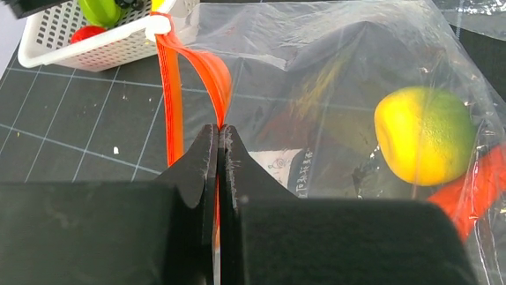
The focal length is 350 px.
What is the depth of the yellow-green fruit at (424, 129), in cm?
29.9
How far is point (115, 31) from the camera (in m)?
0.38
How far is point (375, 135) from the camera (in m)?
0.32
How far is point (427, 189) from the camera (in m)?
0.27
